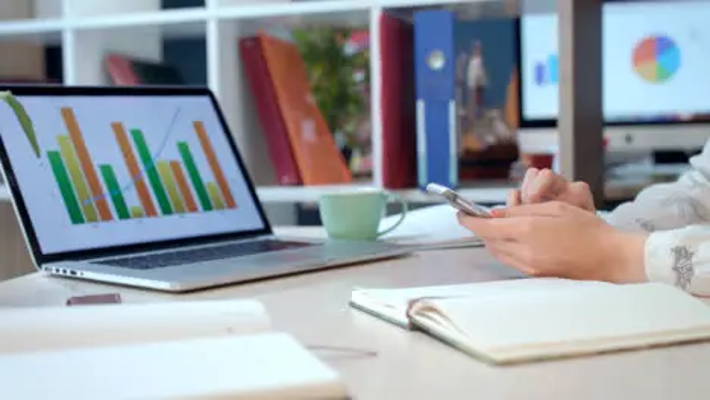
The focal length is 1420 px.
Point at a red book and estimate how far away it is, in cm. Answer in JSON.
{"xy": [398, 103], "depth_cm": 245.4}
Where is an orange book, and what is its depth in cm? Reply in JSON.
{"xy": [304, 115], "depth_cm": 266.0}
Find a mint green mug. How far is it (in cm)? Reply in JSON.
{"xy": [357, 212], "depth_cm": 182.0}
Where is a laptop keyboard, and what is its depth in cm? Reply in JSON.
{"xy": [201, 255], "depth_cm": 169.6}
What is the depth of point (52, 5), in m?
2.857
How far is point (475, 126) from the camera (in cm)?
287.0
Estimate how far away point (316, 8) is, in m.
2.503
